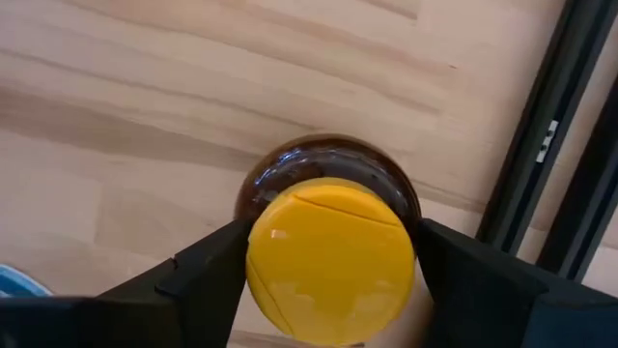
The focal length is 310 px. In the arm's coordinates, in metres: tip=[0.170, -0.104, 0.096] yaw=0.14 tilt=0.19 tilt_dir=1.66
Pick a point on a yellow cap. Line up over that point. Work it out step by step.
Yellow cap: pixel (331, 252)
Where the gripper would land: (337, 229)
Gap right in the image ≈ -0.003 m
Gap up in the image ≈ 0.000 m
Image right, in the arm's axes = (cos(yaw), sin(yaw)) = (cos(0.14), sin(0.14)) = (0.990, 0.140)
Image up, in the arm's axes = (-sin(yaw), cos(yaw)) = (-0.140, 0.990)
Move = gap right * image right + gap up * image up = -0.003 * (0.990, 0.140) + 0.000 * (-0.140, 0.990) = (-0.003, 0.000) m
Goal = tip + move = (0.170, -0.104) + (-0.003, 0.000) = (0.167, -0.104) m
Length of the move = sqrt((-0.003)^2 + 0.000^2) = 0.003 m
Lined up already (within 0.02 m)? 0.003 < 0.02, so yes
